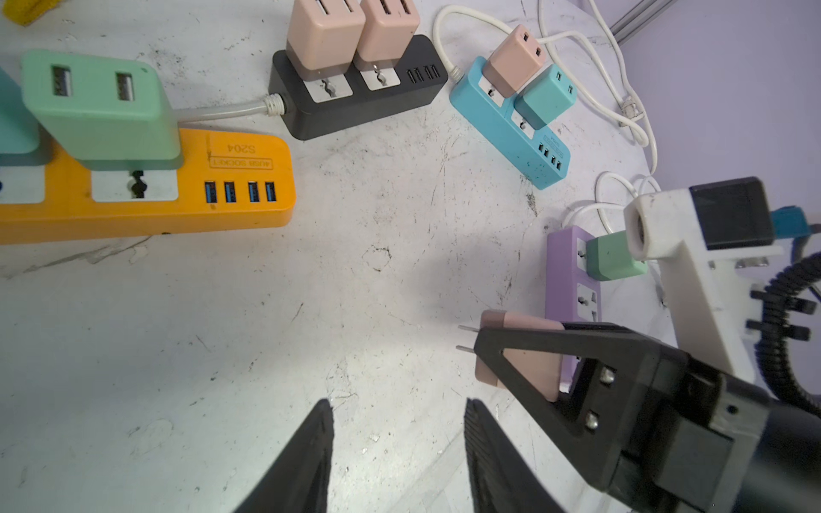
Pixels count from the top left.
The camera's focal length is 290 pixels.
<question>When packing items in order from the camera's right side to its left side, would the gripper be packed after the socket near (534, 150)?</question>
<answer>Yes</answer>
<question>Would a rightward sideways sweep of the gripper, in the camera's view, be the direction that could clip the green plug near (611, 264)?</question>
<answer>Yes</answer>
<question>Were the green plug moved across to the gripper's other side, would it appear right of the gripper in the image?</question>
<answer>No</answer>
<question>Which side of the gripper, left or right, faces away from the socket in the camera image?</question>
<answer>Left</answer>
